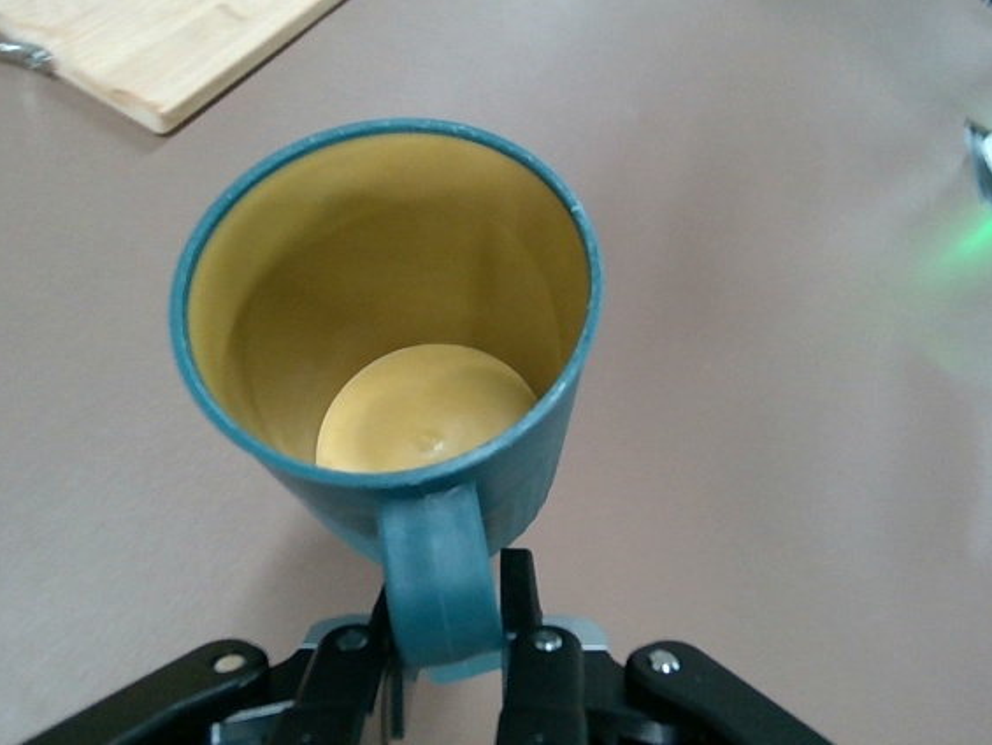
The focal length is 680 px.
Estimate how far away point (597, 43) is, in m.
0.598
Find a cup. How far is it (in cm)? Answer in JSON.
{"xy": [392, 236], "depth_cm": 17.1}
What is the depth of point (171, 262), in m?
0.323
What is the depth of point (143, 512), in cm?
26.4
